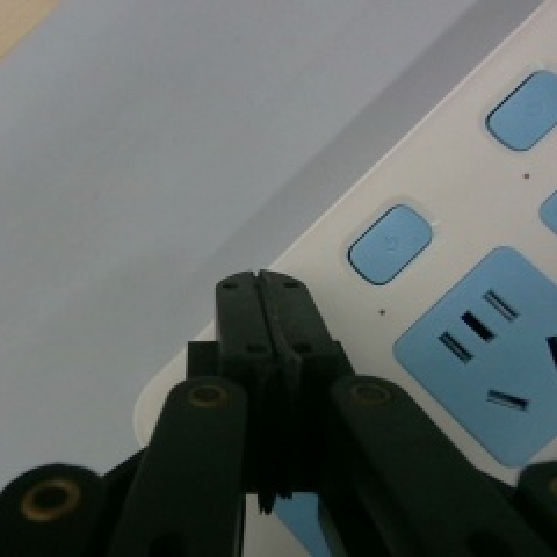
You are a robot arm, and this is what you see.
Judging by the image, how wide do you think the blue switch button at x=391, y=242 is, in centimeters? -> It's about 1.1 cm across.
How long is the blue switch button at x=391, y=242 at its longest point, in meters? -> Estimated 0.018 m.
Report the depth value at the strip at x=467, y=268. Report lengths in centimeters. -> Looks like 10.8 cm.
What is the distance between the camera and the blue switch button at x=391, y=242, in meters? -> Approximately 0.112 m.
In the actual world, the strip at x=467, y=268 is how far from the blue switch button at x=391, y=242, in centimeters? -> About 1.7 cm apart.
